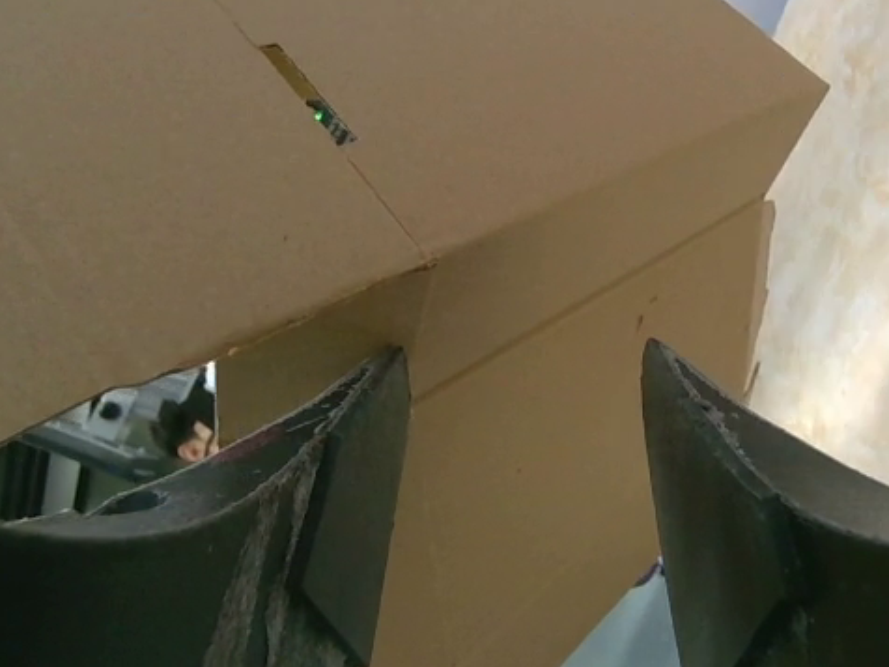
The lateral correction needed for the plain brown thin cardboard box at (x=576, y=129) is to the right.
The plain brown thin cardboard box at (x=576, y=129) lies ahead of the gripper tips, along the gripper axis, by 52 millimeters.
